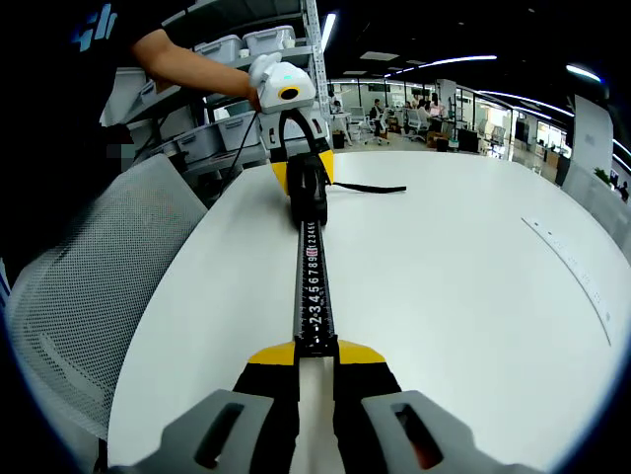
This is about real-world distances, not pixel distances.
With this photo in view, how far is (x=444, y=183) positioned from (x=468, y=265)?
24.9cm

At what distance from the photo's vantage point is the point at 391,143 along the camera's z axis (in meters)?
3.932

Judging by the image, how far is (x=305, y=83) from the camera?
0.210m

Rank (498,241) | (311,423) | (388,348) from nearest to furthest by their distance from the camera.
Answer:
(311,423)
(388,348)
(498,241)

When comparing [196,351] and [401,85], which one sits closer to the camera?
[196,351]

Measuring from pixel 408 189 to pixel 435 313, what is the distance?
0.840 feet

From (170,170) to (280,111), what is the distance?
0.242 metres

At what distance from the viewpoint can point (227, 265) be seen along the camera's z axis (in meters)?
0.226

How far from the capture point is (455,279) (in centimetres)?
17.0

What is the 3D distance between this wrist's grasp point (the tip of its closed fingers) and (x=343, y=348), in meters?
0.034

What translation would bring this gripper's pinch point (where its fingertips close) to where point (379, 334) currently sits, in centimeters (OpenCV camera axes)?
(4.1, 0.6, 1.6)

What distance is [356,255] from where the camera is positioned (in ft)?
0.712

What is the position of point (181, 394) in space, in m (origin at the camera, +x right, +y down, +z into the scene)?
(-0.107, 0.117, 0.103)

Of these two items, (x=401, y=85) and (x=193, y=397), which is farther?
(x=401, y=85)

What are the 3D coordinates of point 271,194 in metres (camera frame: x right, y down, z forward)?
(-0.091, -0.095, 0.383)

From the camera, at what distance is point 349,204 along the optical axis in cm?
30.9

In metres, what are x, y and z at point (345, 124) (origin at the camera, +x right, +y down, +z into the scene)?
(0.533, -2.427, 3.743)

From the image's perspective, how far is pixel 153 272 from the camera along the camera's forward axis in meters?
0.240

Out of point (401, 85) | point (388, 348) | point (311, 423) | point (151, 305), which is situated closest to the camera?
point (311, 423)

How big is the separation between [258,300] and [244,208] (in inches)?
8.41

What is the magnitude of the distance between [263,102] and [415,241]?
26.3cm

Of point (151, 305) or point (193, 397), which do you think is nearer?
point (193, 397)

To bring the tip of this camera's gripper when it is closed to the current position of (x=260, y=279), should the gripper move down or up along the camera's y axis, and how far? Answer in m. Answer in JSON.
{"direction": "up", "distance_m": 0.026}

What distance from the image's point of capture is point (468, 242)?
0.210 metres

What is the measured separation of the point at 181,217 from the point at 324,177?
0.883 feet

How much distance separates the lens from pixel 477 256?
7.42 inches

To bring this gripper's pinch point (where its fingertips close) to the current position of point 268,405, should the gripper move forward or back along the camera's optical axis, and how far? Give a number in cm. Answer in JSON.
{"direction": "back", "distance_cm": 7.5}
